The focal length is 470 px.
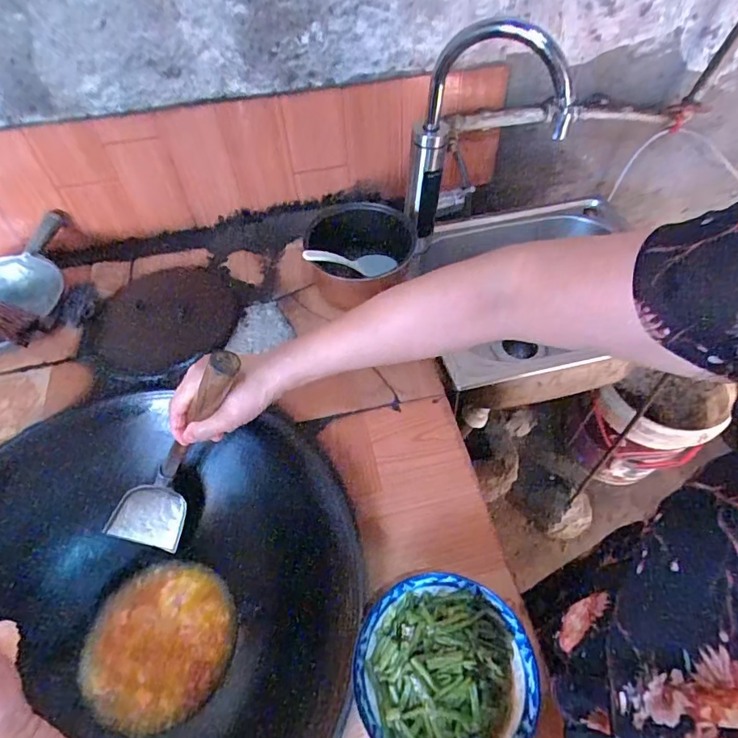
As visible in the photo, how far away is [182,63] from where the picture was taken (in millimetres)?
701

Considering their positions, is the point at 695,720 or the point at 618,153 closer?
the point at 695,720

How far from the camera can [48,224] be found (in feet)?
2.636

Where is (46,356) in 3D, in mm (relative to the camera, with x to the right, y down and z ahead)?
(-497, -19, 729)

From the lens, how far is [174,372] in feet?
2.283

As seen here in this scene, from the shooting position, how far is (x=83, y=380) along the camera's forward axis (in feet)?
2.316

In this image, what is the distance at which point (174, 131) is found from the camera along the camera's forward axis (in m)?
0.769

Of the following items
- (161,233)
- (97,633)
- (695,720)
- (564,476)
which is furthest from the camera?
(564,476)

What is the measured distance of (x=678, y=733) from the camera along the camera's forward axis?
198mm

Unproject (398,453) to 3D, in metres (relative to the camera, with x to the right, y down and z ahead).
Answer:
(0.040, 0.114, 0.637)

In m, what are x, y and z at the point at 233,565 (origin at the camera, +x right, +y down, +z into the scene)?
(-0.184, 0.267, 0.641)

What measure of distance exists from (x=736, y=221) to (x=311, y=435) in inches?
20.07

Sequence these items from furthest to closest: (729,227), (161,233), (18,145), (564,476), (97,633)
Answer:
1. (564,476)
2. (161,233)
3. (18,145)
4. (97,633)
5. (729,227)

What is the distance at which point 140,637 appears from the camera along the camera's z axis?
0.623 metres

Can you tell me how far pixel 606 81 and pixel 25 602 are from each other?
46.79 inches

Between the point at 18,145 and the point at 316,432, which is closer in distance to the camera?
the point at 316,432

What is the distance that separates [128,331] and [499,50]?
0.732 metres

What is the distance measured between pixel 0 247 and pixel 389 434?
29.64 inches

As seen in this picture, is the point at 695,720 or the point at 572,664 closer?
the point at 695,720

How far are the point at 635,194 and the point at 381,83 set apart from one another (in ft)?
2.160

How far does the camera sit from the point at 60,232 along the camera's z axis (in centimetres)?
81.9

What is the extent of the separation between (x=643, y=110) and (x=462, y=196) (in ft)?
1.284

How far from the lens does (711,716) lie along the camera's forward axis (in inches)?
7.64
